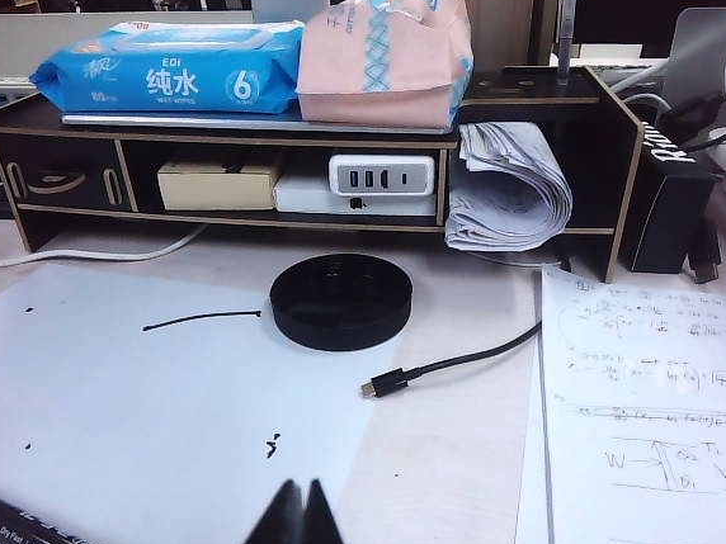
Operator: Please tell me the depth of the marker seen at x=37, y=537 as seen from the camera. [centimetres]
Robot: 24.5
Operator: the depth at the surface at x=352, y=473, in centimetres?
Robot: 29.0
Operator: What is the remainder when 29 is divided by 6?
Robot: The remainder is 5
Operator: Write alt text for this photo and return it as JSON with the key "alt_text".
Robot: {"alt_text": "A cluttered desk with a round black object, a cable, handwritten notes and a low organizer shelf"}
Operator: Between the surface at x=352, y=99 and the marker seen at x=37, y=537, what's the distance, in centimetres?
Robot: 29.8
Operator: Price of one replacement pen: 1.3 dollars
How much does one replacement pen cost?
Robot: 1.3 dollars
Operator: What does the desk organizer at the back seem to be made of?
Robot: It seems to be made of dark-faced wooden board with lighter brown edges.
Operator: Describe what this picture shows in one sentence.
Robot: A desk with white paper, a round black object, a black cable and handwritten notes sits in front of a low shelf holding packs of wipes or tissues, boxes and folded papers.
